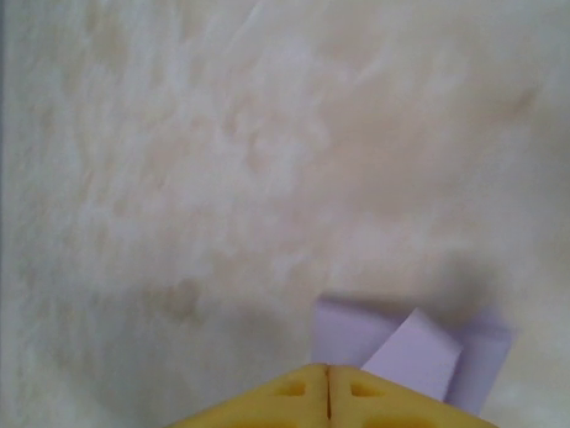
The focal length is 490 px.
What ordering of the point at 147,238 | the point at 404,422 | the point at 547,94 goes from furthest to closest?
1. the point at 147,238
2. the point at 547,94
3. the point at 404,422

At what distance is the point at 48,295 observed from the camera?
1.683ft

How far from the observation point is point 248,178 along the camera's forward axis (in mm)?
246

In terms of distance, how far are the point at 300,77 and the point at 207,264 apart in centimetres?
11.8

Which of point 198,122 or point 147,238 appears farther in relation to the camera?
point 147,238

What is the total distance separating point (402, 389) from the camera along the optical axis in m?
0.079

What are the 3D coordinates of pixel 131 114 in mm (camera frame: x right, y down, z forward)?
(-110, -72, 358)

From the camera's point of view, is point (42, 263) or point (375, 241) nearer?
point (375, 241)

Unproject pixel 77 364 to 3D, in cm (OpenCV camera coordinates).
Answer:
(-18.3, 13.3, 44.3)

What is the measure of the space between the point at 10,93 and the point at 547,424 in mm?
719

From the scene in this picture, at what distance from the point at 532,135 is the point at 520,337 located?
6.0 cm

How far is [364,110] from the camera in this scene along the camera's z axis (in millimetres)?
187

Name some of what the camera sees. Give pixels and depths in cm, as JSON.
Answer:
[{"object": "lavender scrap", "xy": [416, 353], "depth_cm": 15.1}]

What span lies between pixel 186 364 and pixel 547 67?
0.246 meters

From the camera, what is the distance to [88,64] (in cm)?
43.1

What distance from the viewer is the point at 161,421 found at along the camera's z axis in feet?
1.039

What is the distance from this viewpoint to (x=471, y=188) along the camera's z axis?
15.1 centimetres

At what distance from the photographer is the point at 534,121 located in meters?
0.136
